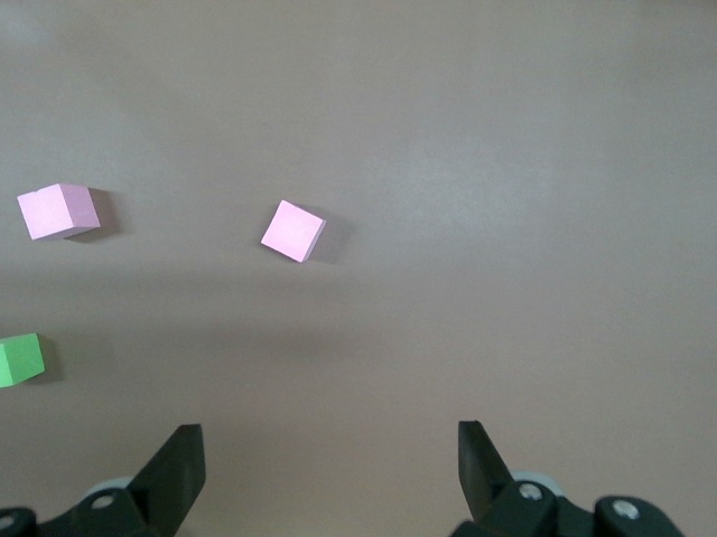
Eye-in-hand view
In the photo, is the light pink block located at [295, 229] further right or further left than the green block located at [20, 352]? right
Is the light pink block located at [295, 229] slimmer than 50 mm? nope
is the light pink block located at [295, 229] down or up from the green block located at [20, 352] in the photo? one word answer up
